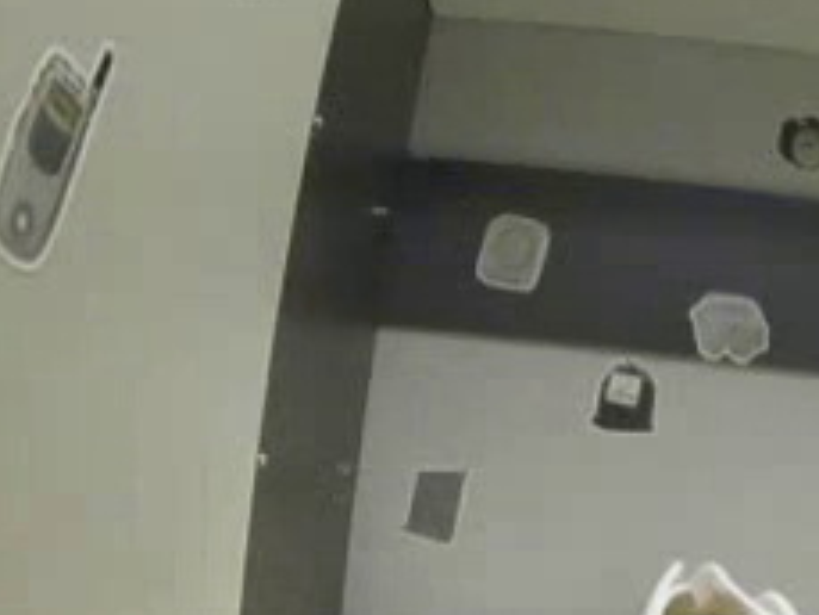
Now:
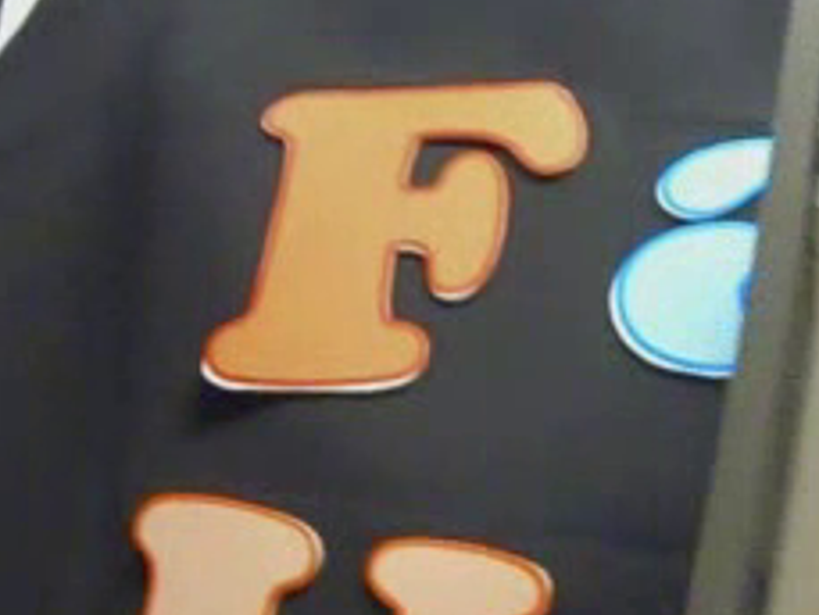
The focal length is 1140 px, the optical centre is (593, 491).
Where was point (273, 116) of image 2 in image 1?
out of view
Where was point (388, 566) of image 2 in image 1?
hidden
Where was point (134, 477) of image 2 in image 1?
out of view
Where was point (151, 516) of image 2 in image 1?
out of view
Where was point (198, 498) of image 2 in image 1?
out of view
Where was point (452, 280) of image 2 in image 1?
out of view
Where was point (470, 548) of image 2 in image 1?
hidden
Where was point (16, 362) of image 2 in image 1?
out of view
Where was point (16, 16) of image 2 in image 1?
out of view
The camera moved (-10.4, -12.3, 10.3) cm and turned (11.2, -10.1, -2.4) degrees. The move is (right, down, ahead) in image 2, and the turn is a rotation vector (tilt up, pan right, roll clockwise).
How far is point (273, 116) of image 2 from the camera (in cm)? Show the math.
In image 1: out of view, so can't triangulate
Depth ≈ 82.7 cm
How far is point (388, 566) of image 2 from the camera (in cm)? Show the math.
In image 1: hidden, so can't triangulate
Depth ≈ 75.7 cm
